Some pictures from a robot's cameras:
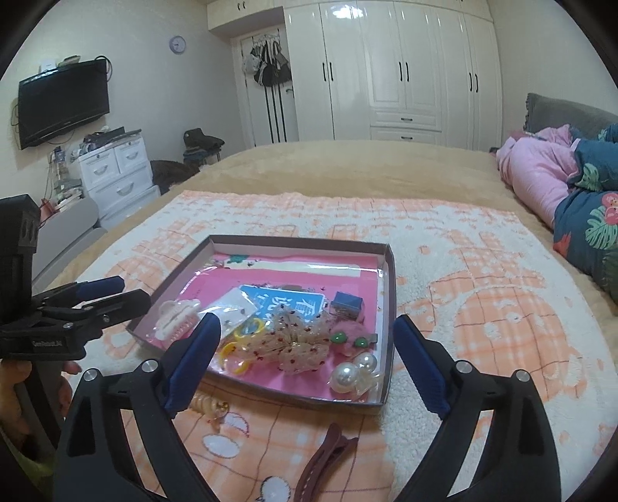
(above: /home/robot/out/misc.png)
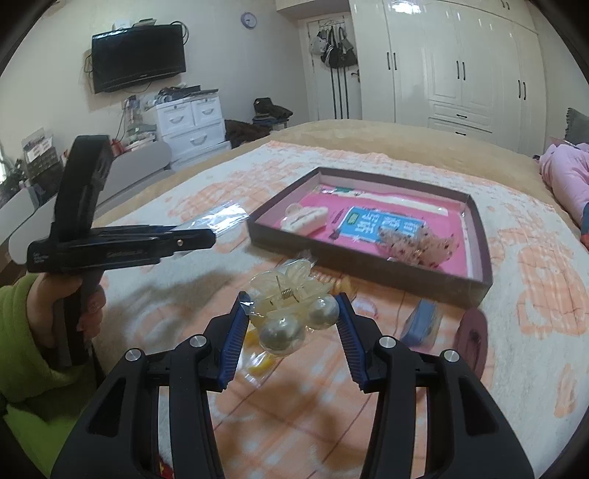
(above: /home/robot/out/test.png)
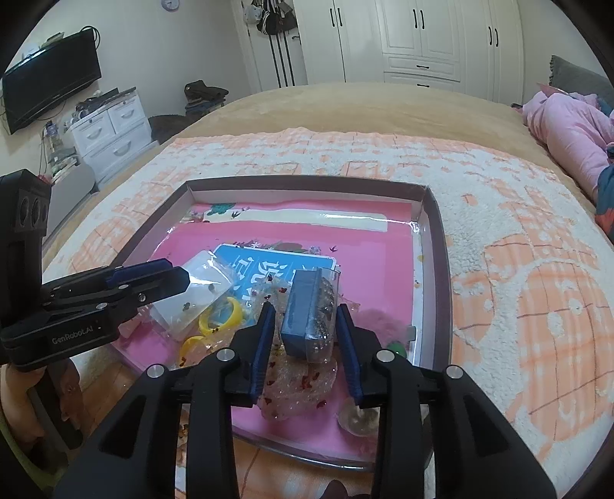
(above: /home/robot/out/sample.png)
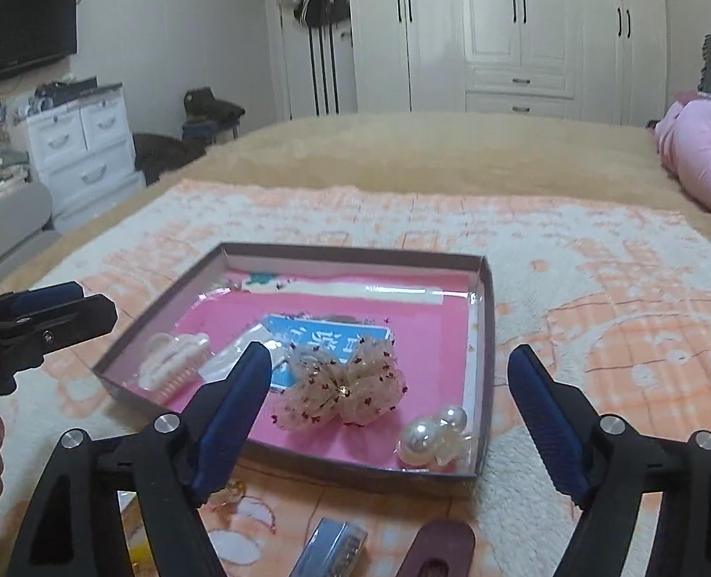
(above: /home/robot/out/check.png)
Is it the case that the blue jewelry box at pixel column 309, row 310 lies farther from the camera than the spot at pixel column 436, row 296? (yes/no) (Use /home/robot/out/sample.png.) No
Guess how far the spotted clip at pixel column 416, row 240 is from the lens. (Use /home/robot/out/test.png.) 9.0in
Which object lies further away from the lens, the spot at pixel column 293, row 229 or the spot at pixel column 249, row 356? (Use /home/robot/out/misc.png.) The spot at pixel column 293, row 229
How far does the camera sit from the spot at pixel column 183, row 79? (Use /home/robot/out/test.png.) 53.7in
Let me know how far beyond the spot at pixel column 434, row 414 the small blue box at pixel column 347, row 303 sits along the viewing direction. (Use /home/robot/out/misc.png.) 3.1in
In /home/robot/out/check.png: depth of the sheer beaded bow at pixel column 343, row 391 9.0in
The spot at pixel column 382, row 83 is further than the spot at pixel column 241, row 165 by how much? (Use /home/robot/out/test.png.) 51.5in
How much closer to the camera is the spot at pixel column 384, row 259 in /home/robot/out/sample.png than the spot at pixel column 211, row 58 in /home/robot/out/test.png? 51.0in
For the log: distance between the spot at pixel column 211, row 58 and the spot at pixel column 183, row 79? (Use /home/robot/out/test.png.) 15.8in
